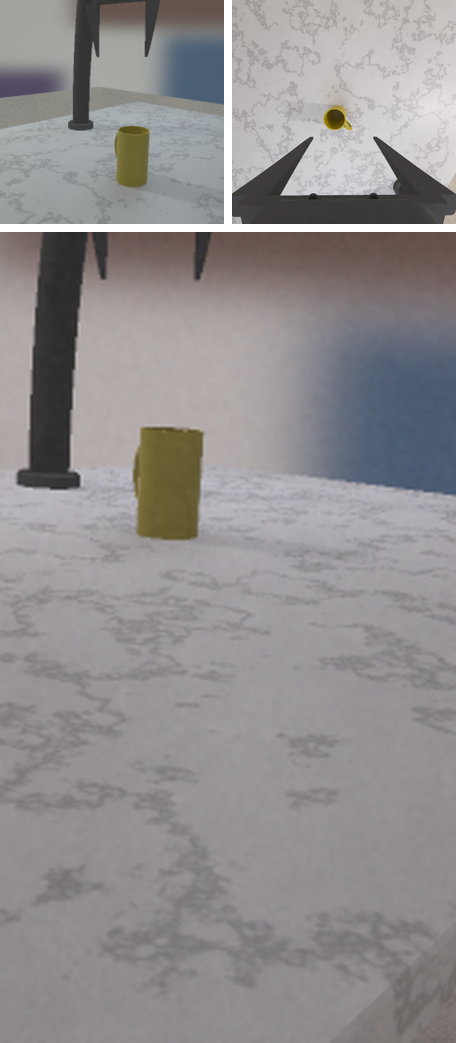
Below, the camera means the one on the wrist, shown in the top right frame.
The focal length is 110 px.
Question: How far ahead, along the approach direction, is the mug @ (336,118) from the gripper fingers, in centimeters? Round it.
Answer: 25 centimeters.

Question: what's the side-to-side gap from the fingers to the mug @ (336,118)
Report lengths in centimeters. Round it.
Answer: 3 centimeters left.

